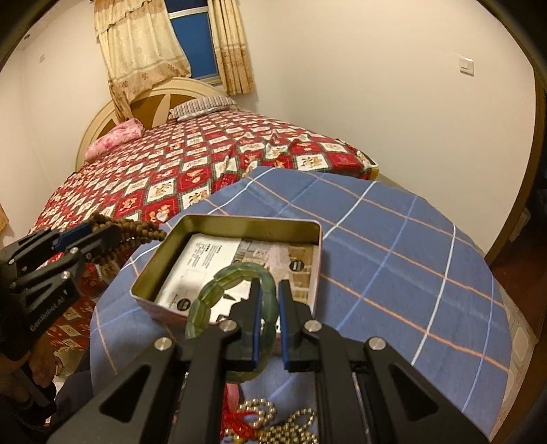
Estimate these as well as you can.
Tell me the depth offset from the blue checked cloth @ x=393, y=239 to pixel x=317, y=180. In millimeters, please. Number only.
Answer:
124
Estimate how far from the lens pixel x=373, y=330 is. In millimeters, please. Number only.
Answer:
180
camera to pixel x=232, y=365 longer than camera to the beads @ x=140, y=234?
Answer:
No
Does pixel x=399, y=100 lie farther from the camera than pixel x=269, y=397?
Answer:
Yes
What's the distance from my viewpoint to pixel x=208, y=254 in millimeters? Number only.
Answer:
293
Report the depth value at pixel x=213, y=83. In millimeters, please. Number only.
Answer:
1750
